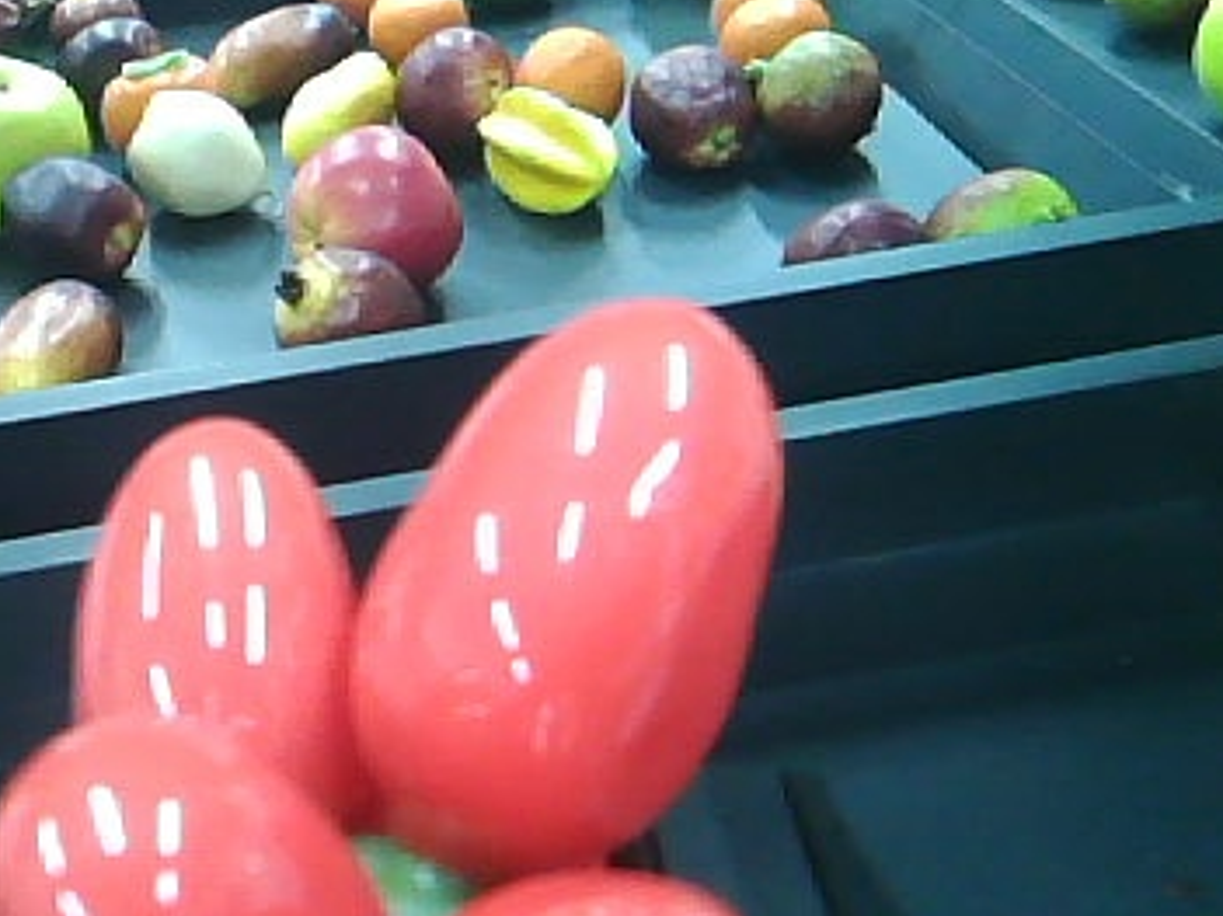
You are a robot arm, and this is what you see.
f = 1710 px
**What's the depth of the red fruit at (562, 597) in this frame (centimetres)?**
Roughly 10.4 cm from the viewpoint.

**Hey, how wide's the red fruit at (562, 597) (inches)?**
I'd put it at 0.9 in.

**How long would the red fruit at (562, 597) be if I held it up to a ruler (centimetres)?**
It measures roughly 4.1 cm.

